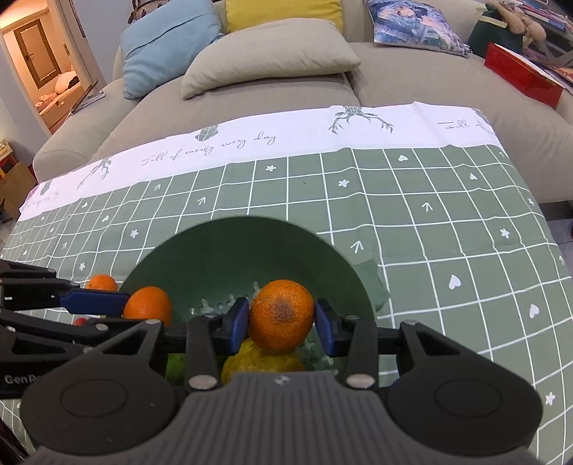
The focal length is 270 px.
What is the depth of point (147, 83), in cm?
77.6
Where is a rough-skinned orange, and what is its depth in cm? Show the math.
Pixel: (281, 313)
Edge pixels: (280, 353), (282, 279)
Size in pixels = sqrt((282 - 280)^2 + (353 - 279)^2) = 74 px
Physical size: about 3.9 cm
Distance = focal length * physical size / size in pixels = 270 * 3.9 / 74 = 14.2 cm
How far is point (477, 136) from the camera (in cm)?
34.2
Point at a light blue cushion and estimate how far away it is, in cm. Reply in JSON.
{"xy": [160, 45], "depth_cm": 72.8}
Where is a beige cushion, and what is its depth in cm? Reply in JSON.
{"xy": [293, 47], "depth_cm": 50.7}
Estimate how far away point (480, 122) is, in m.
0.363
